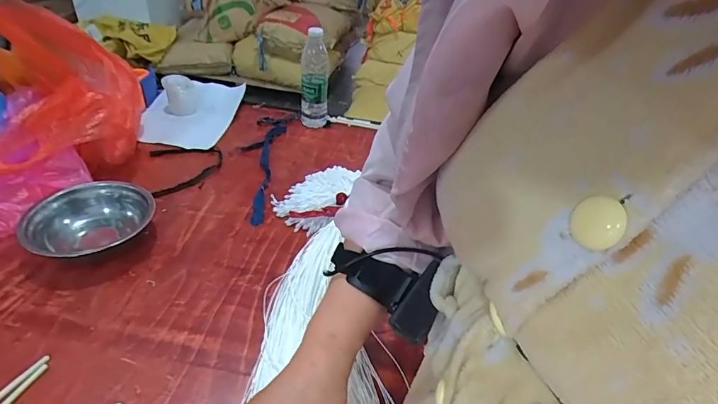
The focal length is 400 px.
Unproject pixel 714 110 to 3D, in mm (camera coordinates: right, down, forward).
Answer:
(118, -30, 134)

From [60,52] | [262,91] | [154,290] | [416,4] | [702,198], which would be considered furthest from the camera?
[262,91]

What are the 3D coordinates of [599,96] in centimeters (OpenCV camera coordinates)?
(9.8, -4.3, 16.5)

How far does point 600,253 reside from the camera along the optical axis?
161mm

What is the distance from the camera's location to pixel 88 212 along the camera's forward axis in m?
0.629

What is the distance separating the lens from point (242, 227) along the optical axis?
2.157 ft

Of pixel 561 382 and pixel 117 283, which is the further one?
pixel 117 283

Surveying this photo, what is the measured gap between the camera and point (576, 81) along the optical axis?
0.174 meters

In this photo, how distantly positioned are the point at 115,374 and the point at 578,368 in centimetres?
47.3

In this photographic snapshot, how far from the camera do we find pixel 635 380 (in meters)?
0.148

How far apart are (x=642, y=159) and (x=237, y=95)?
1.042 metres

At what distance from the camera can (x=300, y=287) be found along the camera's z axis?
1.749 ft

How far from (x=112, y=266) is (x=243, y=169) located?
29.9cm

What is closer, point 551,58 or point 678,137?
point 678,137

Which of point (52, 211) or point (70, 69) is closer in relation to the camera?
point (52, 211)

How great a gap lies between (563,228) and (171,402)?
1.435ft

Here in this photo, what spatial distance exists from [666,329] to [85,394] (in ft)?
1.704

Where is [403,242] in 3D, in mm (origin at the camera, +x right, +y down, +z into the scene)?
(38, 35, 350)

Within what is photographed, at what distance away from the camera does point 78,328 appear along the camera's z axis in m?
0.491

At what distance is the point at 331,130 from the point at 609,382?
86.5cm

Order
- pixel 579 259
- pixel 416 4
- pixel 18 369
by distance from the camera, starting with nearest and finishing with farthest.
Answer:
pixel 579 259
pixel 18 369
pixel 416 4

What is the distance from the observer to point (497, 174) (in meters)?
0.202

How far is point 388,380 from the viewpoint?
46.9 centimetres
